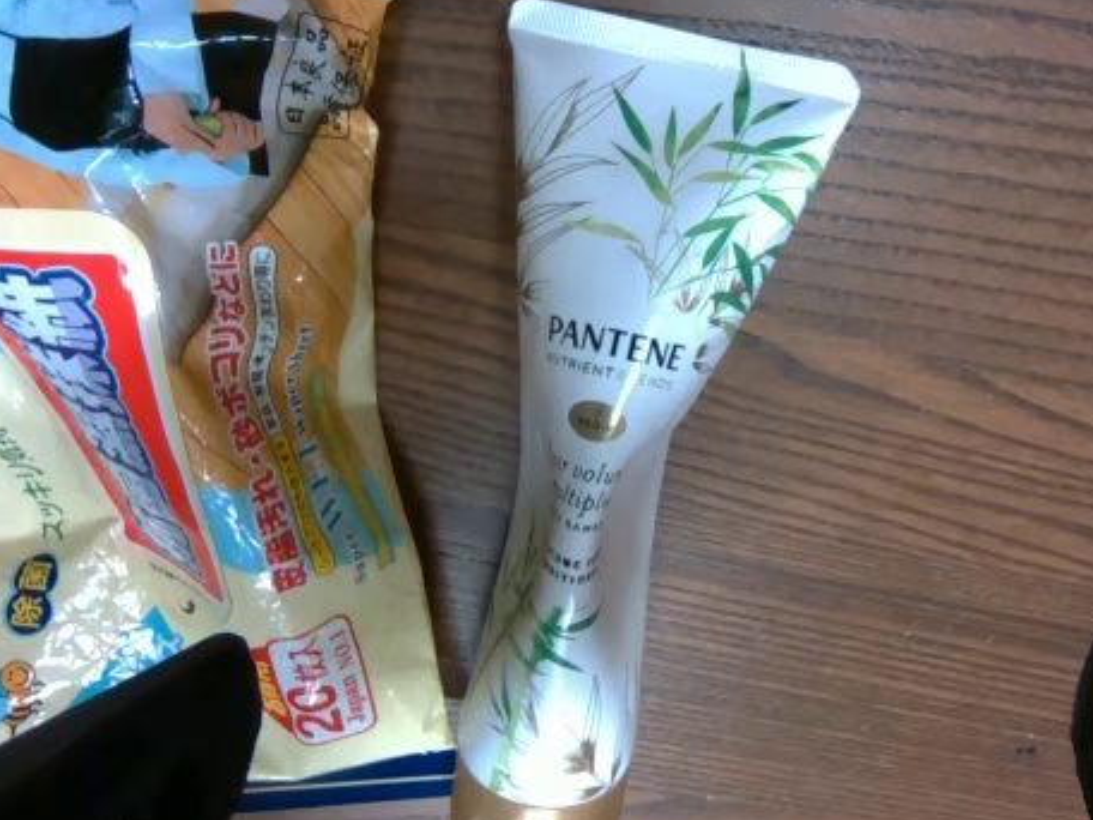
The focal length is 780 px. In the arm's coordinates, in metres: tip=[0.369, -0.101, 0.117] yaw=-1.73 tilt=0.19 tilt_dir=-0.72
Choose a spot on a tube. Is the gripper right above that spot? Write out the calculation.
Tube: pixel (679, 125)
Spot straight below the gripper: (612, 464)
Offset right in the picture ≈ 0.015 m
Offset up in the picture ≈ 0.069 m
Picture right, in the arm's axes = (cos(yaw), sin(yaw)) = (cos(-1.73), sin(-1.73)) = (-0.159, -0.987)
Picture up, in the arm's axes = (-sin(yaw), cos(yaw)) = (0.987, -0.159)
Move = offset right × picture right + offset up × picture up = 0.015 × (-0.159, -0.987) + 0.069 × (0.987, -0.159) = (0.066, -0.026) m
New position = tip + move = (0.369, -0.101) + (0.066, -0.026) = (0.435, -0.127) m
Distance to move = √(0.066² + (-0.026)²) = 0.071 m
Lined up (within 0.02 m)? 0.071 ≥ 0.02, so no
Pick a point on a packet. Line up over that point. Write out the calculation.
Packet: pixel (130, 135)
Spot straight below the gripper: (612, 464)
Offset right in the picture ≈ -0.087 m
Offset up in the picture ≈ 0.065 m
Picture right, in the arm's axes = (cos(yaw), sin(yaw)) = (cos(-1.73), sin(-1.73)) = (-0.159, -0.987)
Picture up, in the arm's axes = (-sin(yaw), cos(yaw)) = (0.987, -0.159)
Move = offset right × picture right + offset up × picture up = -0.087 × (-0.159, -0.987) + 0.065 × (0.987, -0.159) = (0.078, 0.076) m
New position = tip + move = (0.369, -0.101) + (0.078, 0.076) = (0.447, -0.025) m
Distance to move = √(0.078² + 0.076²) = 0.109 m
Lined up to begin with (within 0.02 m)? 0.109 ≥ 0.02, so no
